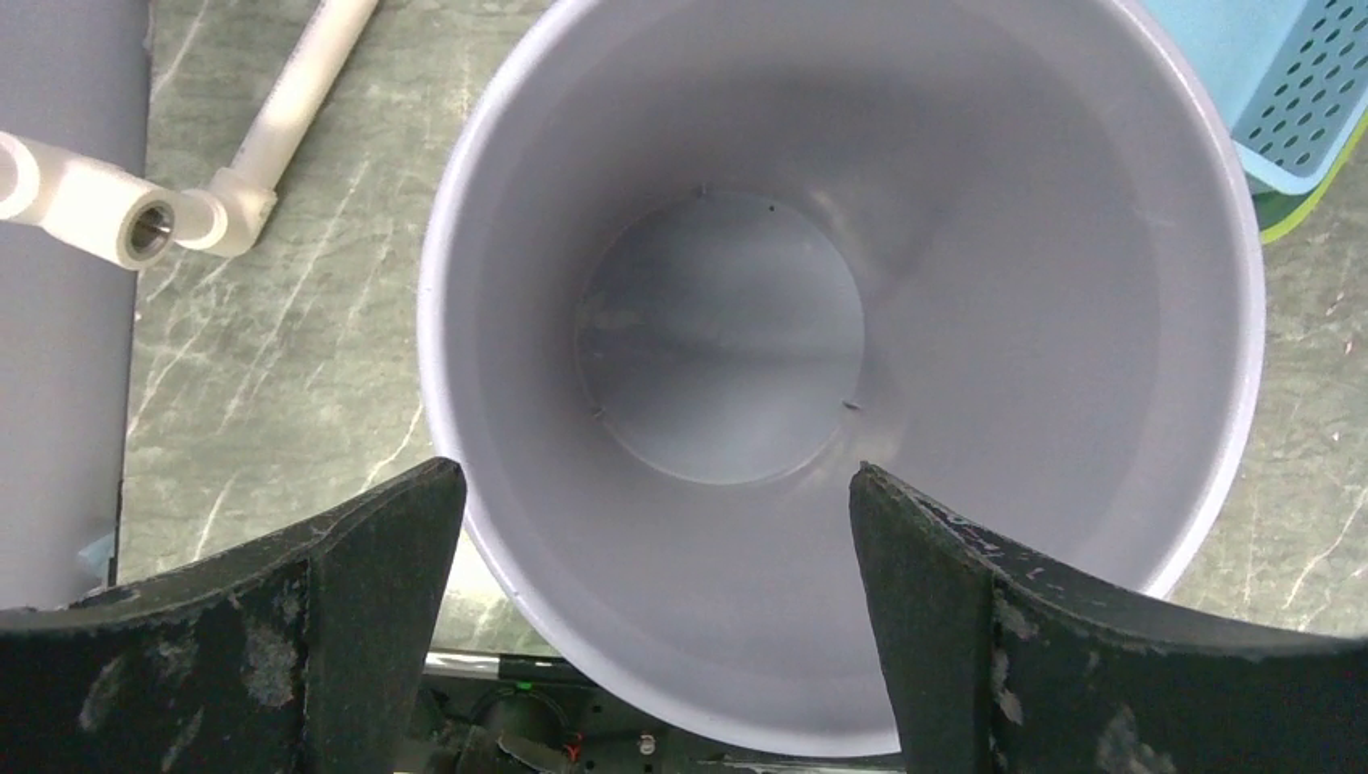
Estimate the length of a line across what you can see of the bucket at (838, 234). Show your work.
Physical span ≈ 24.2 cm
Opposite edges: (421, 378), (1257, 378)
Span in the image = 1257 - 421 = 836 px
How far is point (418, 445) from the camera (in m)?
0.46
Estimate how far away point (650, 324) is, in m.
0.46
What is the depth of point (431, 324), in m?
0.18
